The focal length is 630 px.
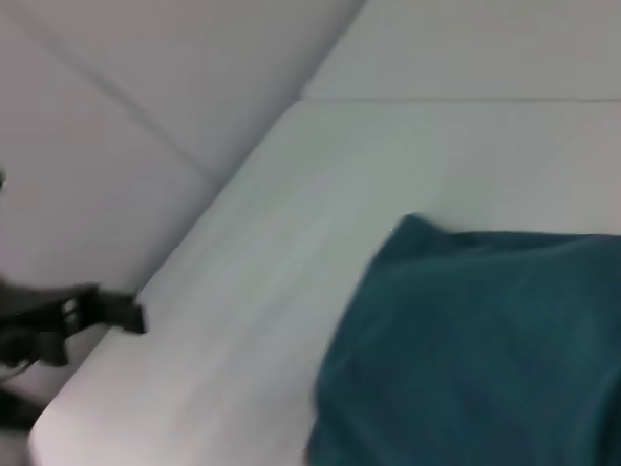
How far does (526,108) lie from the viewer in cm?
55.0

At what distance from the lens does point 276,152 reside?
32.84 inches

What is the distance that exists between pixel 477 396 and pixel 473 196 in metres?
0.181

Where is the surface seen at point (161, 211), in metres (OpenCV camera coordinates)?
(-0.203, -0.029, 0.865)

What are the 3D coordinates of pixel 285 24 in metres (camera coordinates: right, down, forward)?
(-0.035, -0.295, 0.905)

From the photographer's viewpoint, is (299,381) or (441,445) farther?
(299,381)

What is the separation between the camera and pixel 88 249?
83.5cm

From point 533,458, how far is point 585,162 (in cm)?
22.2

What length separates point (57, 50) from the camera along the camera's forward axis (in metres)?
0.773

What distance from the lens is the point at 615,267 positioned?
398 mm

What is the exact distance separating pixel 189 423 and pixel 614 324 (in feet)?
1.285

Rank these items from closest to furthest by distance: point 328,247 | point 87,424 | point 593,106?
point 593,106 < point 328,247 < point 87,424

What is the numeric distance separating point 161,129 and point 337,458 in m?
0.537

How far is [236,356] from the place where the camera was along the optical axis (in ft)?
2.030

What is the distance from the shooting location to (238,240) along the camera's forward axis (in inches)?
29.94

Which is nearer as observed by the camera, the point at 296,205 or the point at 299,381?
the point at 299,381

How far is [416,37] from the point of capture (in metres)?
0.760
